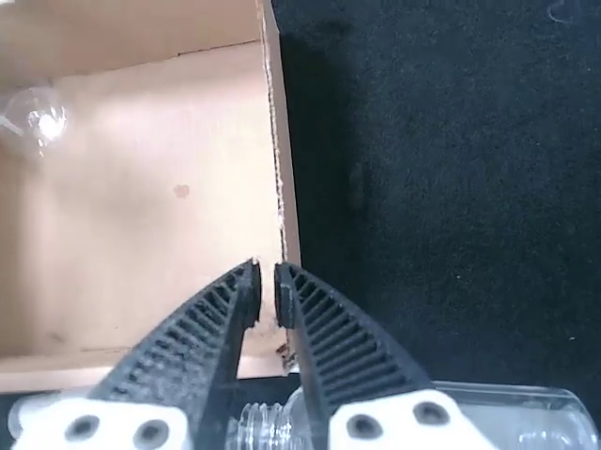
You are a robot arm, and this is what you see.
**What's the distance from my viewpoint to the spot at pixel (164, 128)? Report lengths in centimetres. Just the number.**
20.6

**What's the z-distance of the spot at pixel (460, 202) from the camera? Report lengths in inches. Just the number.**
6.9

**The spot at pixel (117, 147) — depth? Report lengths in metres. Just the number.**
0.209

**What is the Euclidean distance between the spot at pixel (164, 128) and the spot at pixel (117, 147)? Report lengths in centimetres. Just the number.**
2.6

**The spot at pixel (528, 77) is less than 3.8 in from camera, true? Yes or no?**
no

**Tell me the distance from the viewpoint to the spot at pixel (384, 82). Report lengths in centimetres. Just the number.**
19.0

